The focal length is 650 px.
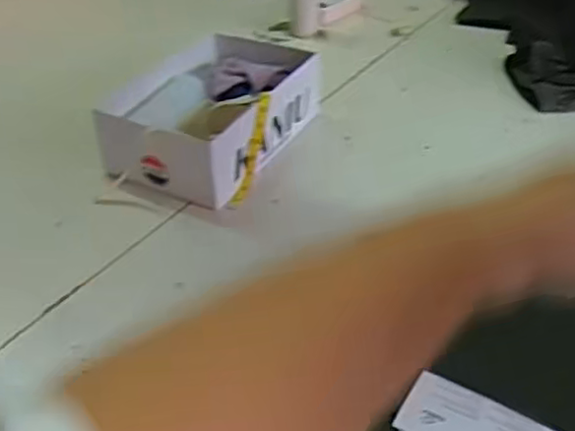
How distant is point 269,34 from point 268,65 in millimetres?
485

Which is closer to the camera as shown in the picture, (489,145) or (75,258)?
(489,145)

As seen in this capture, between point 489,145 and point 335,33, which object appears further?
point 335,33

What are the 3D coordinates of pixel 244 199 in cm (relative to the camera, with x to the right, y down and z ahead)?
(-6.8, -2.6, 102.3)

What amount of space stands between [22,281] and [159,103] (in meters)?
0.40

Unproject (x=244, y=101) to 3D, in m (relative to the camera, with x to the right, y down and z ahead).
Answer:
(-0.078, -0.206, 1.179)

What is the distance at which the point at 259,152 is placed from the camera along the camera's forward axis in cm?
106.7

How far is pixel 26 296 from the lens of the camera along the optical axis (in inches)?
43.98

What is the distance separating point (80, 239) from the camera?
1.25 meters

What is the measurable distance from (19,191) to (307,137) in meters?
0.54

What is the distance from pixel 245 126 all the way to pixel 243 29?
73.7cm

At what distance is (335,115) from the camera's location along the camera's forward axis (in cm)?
120.1

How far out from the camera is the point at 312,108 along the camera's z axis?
1.18 meters

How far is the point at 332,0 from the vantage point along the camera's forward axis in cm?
158.9

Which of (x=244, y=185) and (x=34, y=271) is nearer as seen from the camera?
(x=244, y=185)

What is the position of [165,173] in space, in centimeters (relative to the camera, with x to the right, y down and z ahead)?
(-19.3, -6.6, 102.7)

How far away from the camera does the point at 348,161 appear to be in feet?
3.57

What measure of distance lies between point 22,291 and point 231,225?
0.42 metres

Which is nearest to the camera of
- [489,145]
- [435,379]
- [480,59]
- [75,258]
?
[435,379]

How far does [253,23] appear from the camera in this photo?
164.7 centimetres

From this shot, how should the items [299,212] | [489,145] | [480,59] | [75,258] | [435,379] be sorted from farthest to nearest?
[480,59]
[75,258]
[489,145]
[299,212]
[435,379]

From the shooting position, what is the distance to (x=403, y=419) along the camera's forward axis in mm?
666

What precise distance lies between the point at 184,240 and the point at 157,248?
1.62 inches
